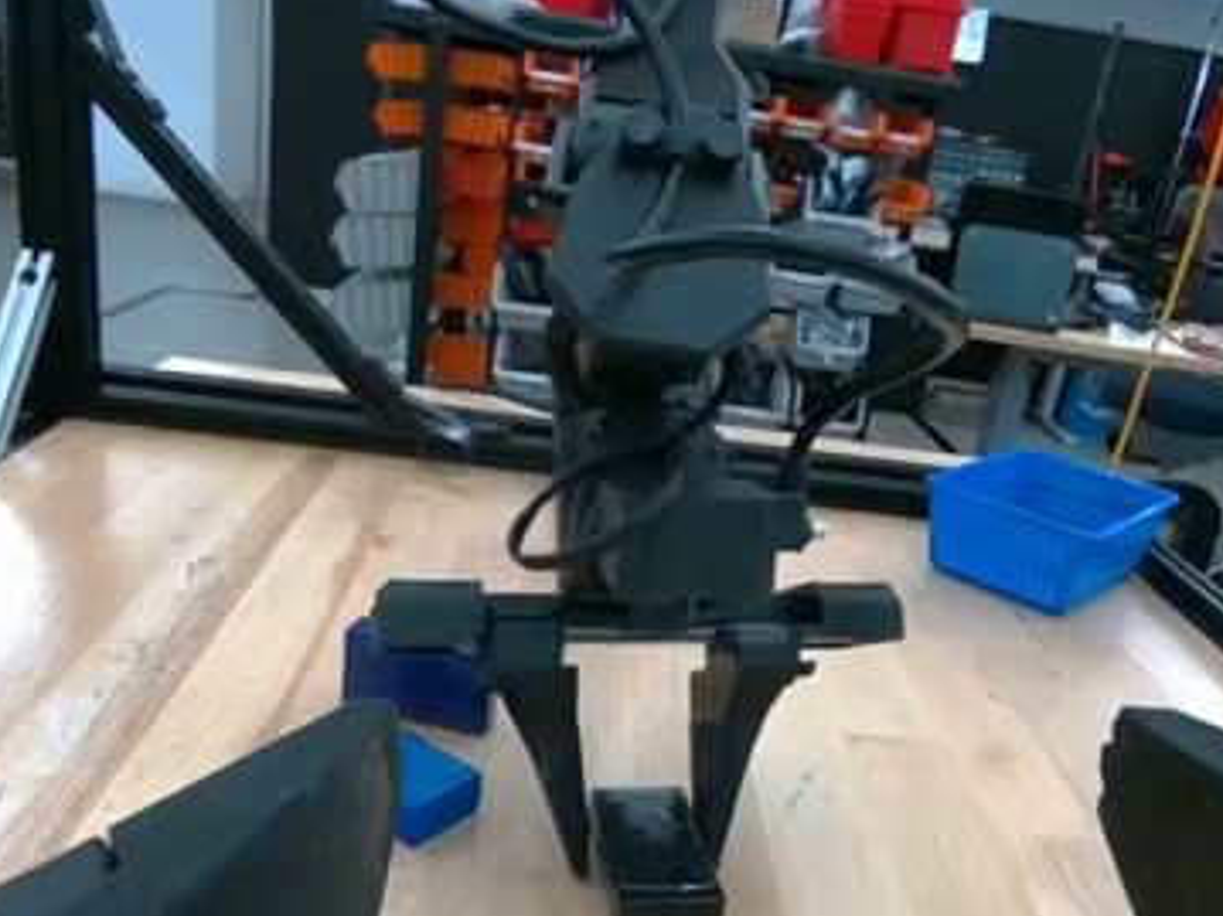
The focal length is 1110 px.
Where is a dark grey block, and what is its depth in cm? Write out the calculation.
Pixel: (659, 863)
Edge pixels: (601, 866), (706, 859)
Size in pixels = √((706 − 601)² + (866 − 859)²) = 105 px
Real size ≈ 3.5 cm
Depth = focal length × real size / size in pixels = 1110 × 3.5 / 105 = 37.0 cm
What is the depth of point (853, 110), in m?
2.030
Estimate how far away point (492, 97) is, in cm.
242.5
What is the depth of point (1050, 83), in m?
3.386
